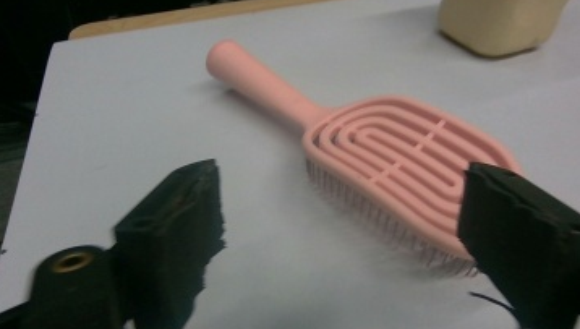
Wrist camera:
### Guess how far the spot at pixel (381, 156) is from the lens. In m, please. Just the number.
0.178

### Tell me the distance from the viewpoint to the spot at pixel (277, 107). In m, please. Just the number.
0.231

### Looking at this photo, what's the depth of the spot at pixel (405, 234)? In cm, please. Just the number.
16.2

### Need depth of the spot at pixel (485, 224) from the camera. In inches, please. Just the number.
3.3

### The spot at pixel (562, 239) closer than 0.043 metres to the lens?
Nope.

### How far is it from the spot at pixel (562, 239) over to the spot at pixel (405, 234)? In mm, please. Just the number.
102

